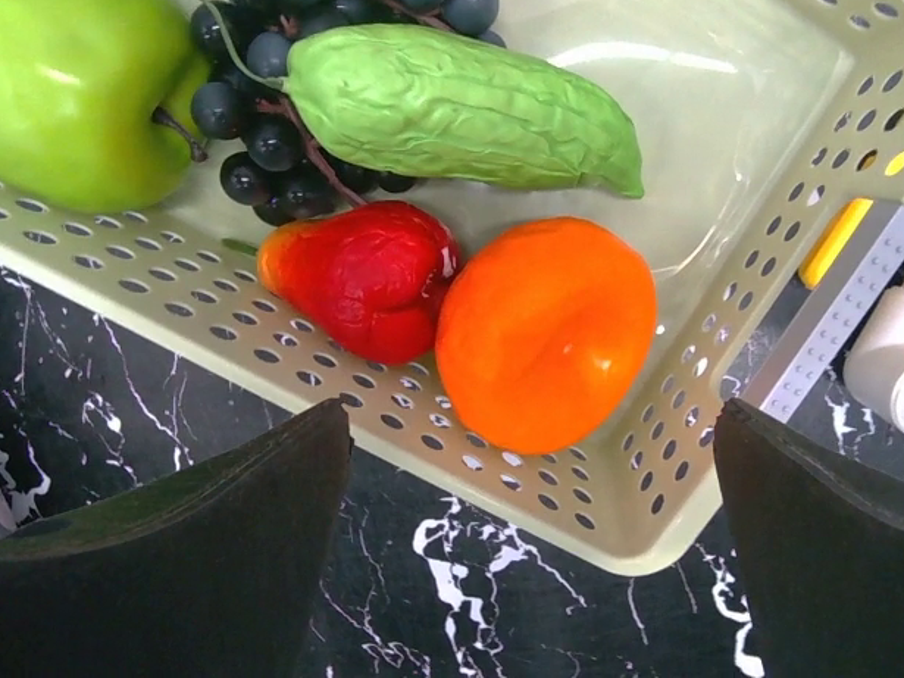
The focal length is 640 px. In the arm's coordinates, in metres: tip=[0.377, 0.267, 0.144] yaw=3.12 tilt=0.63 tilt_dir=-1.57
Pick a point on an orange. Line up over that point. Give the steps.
Orange: at (549, 316)
Going straight down, the gripper lands at: (532, 351)
Error right in the image ≈ 0.005 m
Error up in the image ≈ 0.011 m
Image right, in the arm's axes = (cos(yaw), sin(yaw)) = (cos(3.12), sin(3.12)) = (-1.000, 0.022)
Image up, in the arm's axes = (-sin(yaw), cos(yaw)) = (-0.022, -1.000)
Move = error right * image right + error up * image up = 0.005 * (-1.000, 0.022) + 0.011 * (-0.022, -1.000) = (-0.005, -0.011) m
New position = tip + move = (0.377, 0.267) + (-0.005, -0.011) = (0.372, 0.256) m
Distance to move = sqrt((-0.005)^2 + (-0.011)^2) = 0.012 m
Already lined up (within 0.02 m)? 0.012 < 0.02, so yes
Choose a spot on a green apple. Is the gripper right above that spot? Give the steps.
Green apple: at (59, 63)
Going straight down, the gripper lands at: (532, 351)
Error right in the image ≈ -0.129 m
Error up in the image ≈ 0.083 m
Image right, in the arm's axes = (cos(yaw), sin(yaw)) = (cos(3.12), sin(3.12)) = (-1.000, 0.022)
Image up, in the arm's axes = (-sin(yaw), cos(yaw)) = (-0.022, -1.000)
Move = error right * image right + error up * image up = -0.129 * (-1.000, 0.022) + 0.083 * (-0.022, -1.000) = (0.127, -0.086) m
New position = tip + move = (0.377, 0.267) + (0.127, -0.086) = (0.504, 0.181) m
Distance to move = sqrt(0.127^2 + (-0.086)^2) = 0.153 m
Lined up (within 0.02 m)? 0.153 >= 0.02, so no
